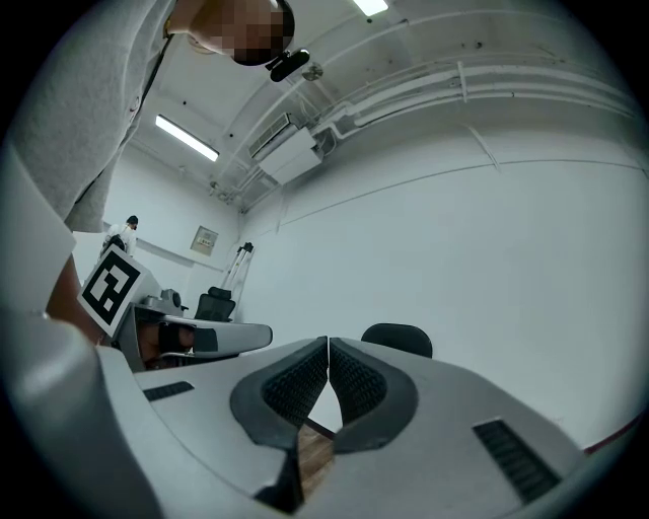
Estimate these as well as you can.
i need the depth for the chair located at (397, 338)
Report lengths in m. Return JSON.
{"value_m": 0.77}
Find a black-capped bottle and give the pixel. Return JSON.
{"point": null}
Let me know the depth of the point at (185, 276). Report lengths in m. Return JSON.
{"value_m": 2.29}
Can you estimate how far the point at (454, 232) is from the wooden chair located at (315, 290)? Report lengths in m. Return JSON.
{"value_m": null}
